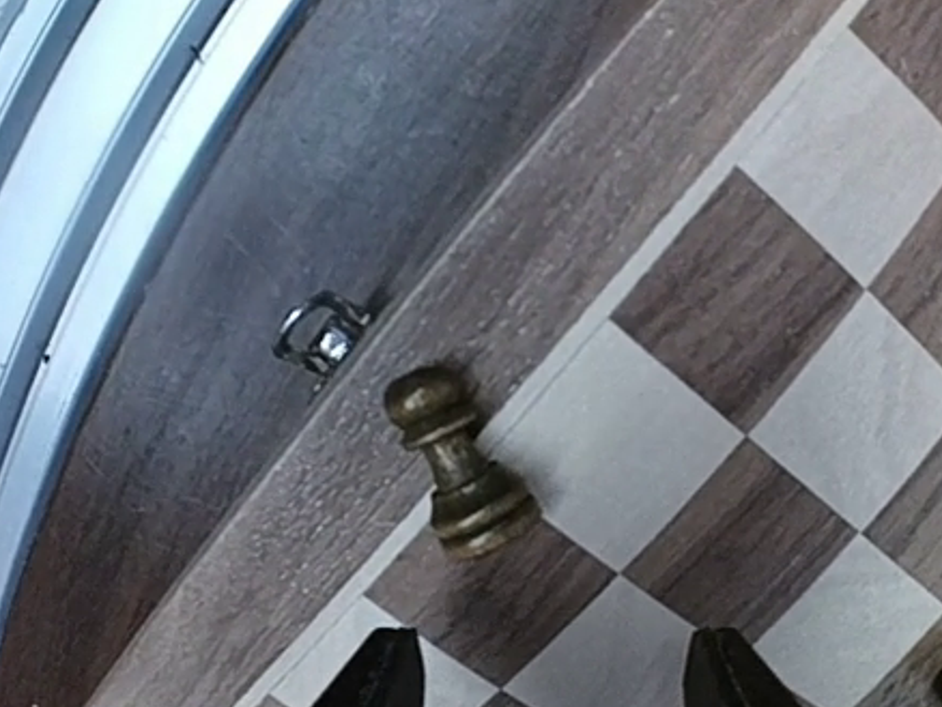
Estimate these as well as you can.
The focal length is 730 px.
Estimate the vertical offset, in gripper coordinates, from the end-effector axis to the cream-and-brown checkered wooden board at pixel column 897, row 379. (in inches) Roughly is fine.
Up: 1in.

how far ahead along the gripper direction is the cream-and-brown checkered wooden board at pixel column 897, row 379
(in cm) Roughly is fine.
3cm.

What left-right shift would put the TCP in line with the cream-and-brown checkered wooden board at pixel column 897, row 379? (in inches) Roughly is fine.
Right: 2in.

